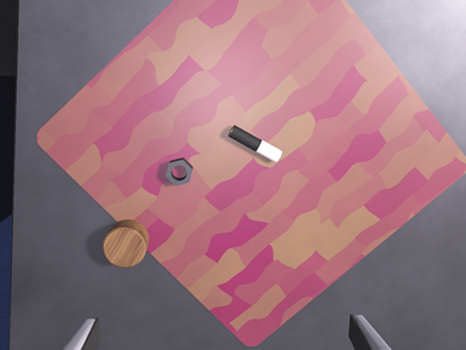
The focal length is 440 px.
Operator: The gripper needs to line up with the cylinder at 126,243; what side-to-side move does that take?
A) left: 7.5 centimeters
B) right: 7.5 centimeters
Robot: A
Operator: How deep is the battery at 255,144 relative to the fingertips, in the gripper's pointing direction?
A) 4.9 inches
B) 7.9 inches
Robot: B
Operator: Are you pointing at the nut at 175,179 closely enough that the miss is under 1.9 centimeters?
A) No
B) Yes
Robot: A
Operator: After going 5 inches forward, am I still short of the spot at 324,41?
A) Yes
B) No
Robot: A
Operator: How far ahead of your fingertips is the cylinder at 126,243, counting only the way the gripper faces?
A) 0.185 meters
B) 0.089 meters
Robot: A
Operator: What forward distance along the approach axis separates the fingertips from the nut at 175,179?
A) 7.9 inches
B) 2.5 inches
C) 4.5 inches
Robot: A
